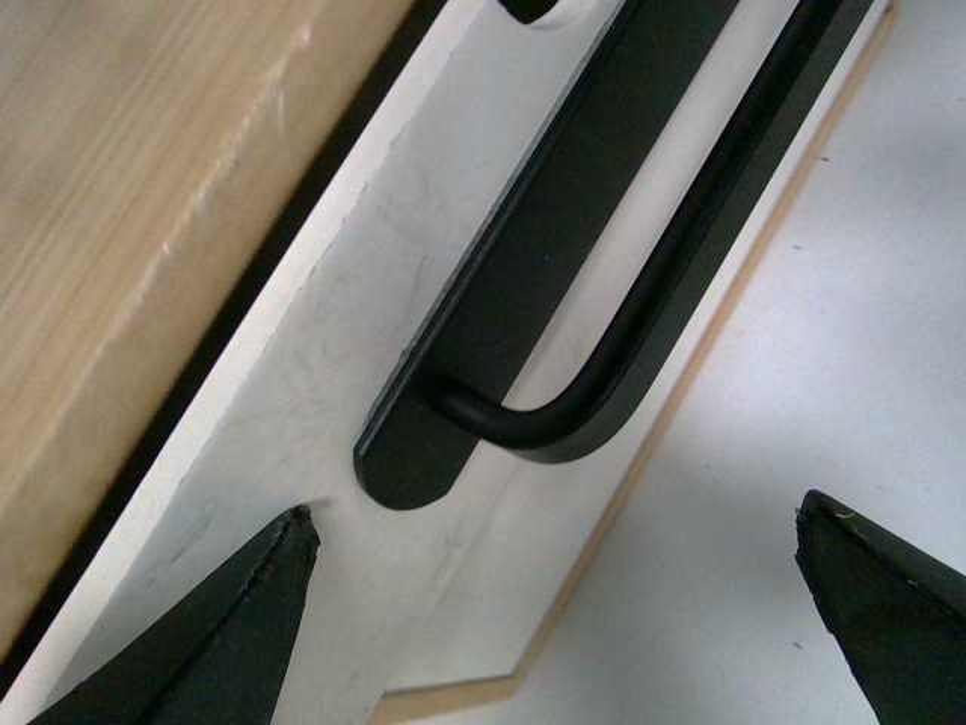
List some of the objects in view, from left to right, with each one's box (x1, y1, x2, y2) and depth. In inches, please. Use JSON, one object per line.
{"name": "wooden countertop", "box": [0, 0, 411, 657], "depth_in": 4.0}
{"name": "white drawer", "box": [0, 0, 832, 723], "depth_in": 3.4}

